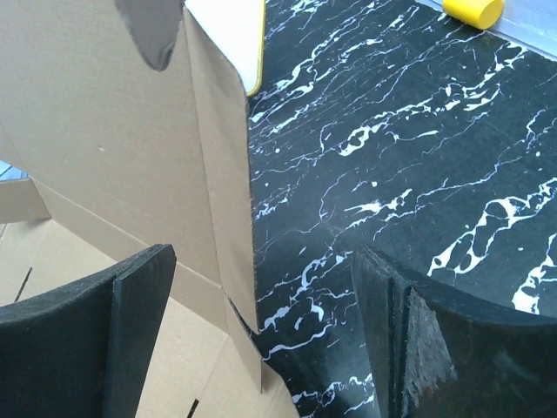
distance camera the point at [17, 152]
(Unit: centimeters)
32.4 centimeters
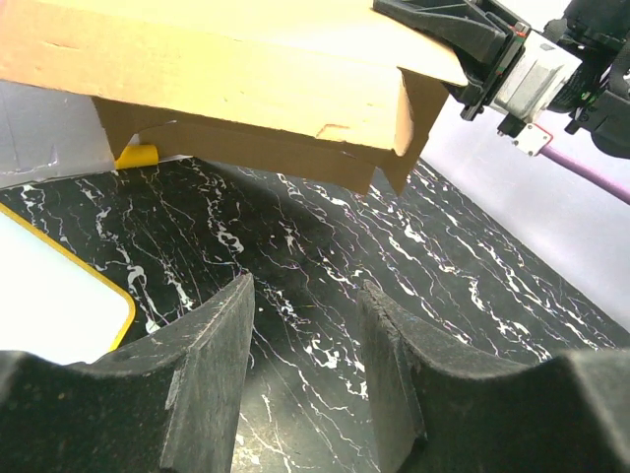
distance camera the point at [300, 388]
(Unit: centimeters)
41.0 centimeters
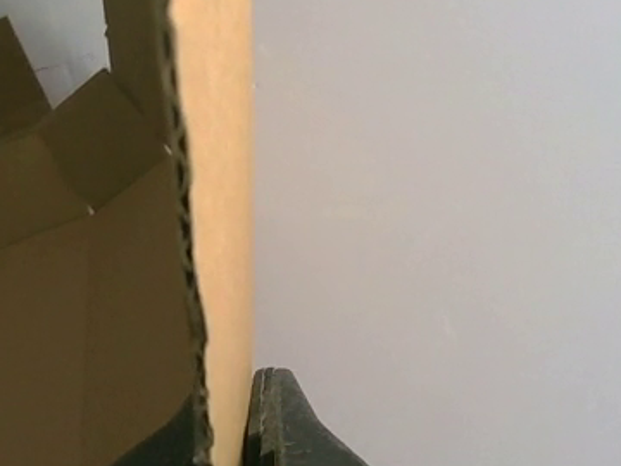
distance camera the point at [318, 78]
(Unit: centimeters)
37.5 centimeters
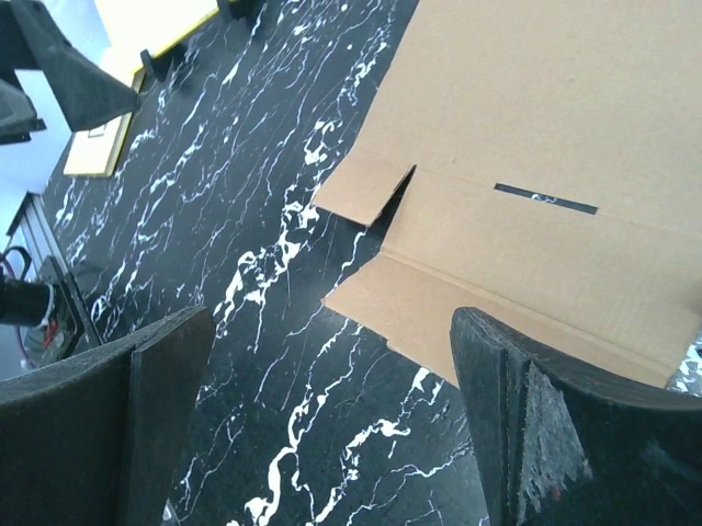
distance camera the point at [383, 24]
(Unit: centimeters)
35.7 centimeters
